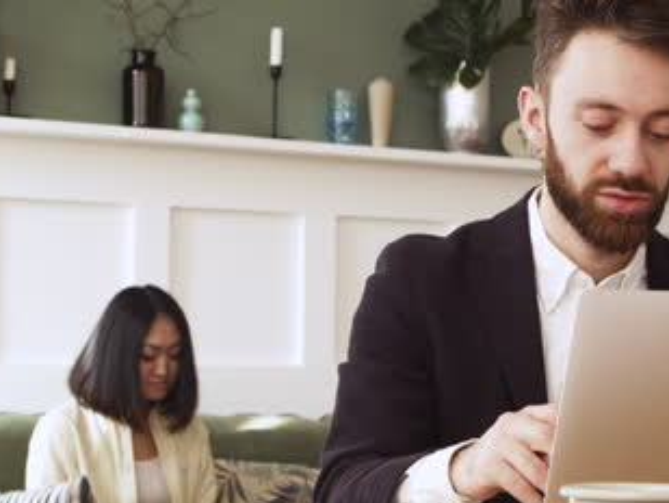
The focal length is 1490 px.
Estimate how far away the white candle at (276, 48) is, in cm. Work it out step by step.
Endpoints: (277, 26), (276, 65)
True size ≈ 10.4 cm
Apparent size = sqrt((277 - 276)^2 + (65 - 26)^2) = 39 px
Distance from the camera = focal length * true size / apparent size = 1490 * 10.4 / 39 = 397.3 cm
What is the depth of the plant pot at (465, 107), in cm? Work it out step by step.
Endpoints: (458, 81), (458, 151)
True size ≈ 19.8 cm
Apparent size = 151 - 81 = 70 px
Distance from the camera = focal length * true size / apparent size = 1490 * 19.8 / 70 = 421.5 cm
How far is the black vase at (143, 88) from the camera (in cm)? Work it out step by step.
Endpoints: (143, 49), (143, 127)
True size ≈ 20.0 cm
Apparent size = 127 - 49 = 78 px
Distance from the camera = focal length * true size / apparent size = 1490 * 20.0 / 78 = 382.1 cm
